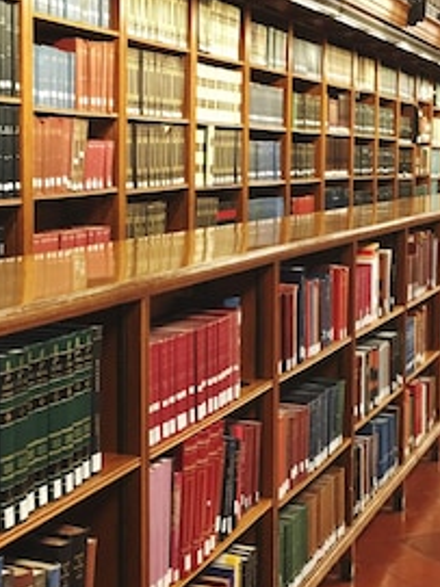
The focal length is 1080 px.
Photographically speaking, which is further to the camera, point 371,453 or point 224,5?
point 224,5

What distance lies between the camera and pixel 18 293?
6.12 ft

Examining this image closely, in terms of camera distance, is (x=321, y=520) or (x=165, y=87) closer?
(x=321, y=520)

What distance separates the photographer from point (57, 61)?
14.9ft

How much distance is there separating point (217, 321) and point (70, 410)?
0.73 meters

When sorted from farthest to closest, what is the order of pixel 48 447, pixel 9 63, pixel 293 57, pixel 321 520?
pixel 293 57 → pixel 9 63 → pixel 321 520 → pixel 48 447

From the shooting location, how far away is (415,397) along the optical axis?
4718 millimetres

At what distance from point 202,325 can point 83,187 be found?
2383 mm

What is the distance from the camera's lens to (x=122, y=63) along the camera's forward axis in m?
5.04

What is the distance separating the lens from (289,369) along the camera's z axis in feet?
10.3

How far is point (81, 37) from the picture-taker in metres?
4.95

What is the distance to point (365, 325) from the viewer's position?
12.9ft

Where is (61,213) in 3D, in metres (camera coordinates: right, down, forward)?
(-0.76, -0.39, 5.13)

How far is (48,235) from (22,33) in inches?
34.2

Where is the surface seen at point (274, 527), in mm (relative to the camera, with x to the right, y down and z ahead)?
(147, 639, 2967)

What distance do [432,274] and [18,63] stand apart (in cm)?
217

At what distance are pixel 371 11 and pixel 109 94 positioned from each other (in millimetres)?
3331

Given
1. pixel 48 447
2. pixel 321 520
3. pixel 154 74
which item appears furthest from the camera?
pixel 154 74

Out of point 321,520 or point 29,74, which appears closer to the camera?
point 321,520

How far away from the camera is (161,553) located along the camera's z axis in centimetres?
237

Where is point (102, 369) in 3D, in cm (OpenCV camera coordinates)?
(-24, 15, 216)

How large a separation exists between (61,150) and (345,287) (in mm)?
1590

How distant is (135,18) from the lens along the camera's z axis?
5223 mm
